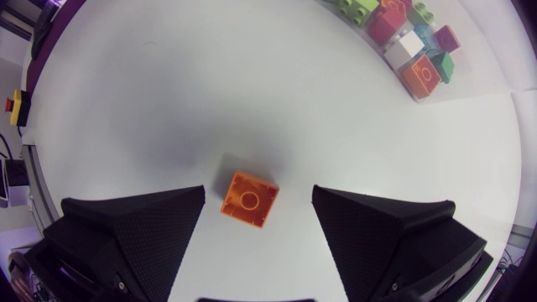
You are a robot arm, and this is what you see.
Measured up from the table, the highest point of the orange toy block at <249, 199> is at 22 millimeters.
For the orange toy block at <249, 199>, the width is 31 millimeters.
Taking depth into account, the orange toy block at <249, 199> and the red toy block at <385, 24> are 176 millimeters apart.
